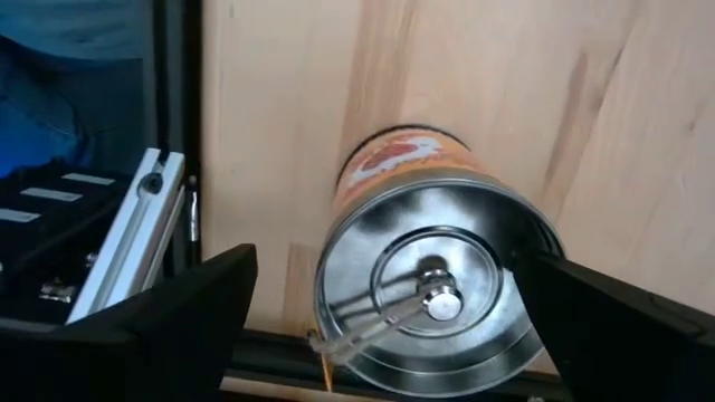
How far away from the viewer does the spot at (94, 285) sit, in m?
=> 0.158
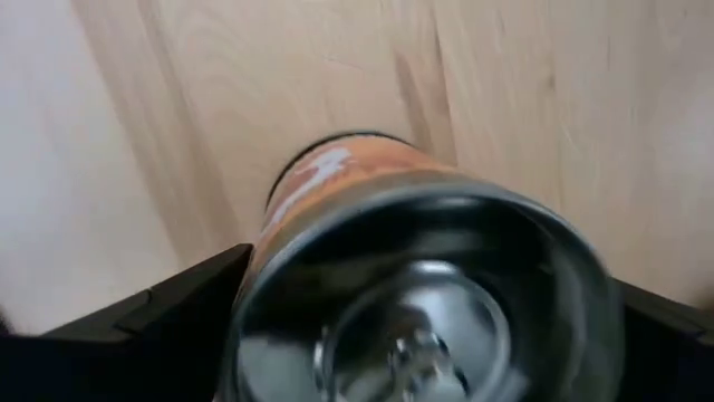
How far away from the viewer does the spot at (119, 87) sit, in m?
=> 0.128
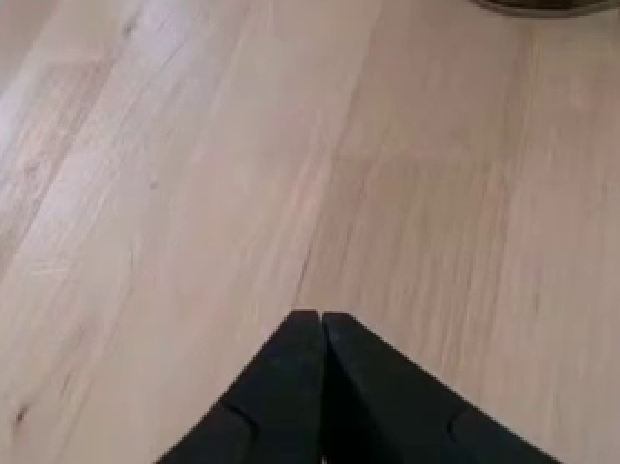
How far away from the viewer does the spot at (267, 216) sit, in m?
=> 0.194
